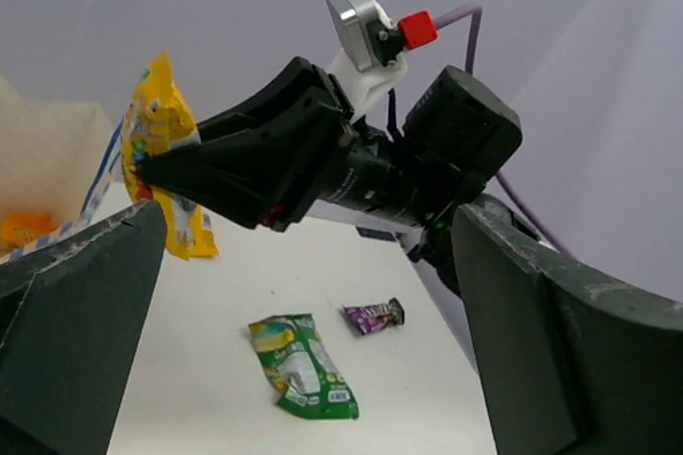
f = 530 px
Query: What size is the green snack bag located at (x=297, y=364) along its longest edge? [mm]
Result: About 151 mm, I think.
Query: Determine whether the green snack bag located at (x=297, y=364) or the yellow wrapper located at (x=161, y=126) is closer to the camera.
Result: The closer one is the yellow wrapper.
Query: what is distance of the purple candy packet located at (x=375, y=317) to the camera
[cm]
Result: It's 93.0 cm away.
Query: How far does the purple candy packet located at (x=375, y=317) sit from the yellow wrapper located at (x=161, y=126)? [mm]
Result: Best guess: 718 mm.
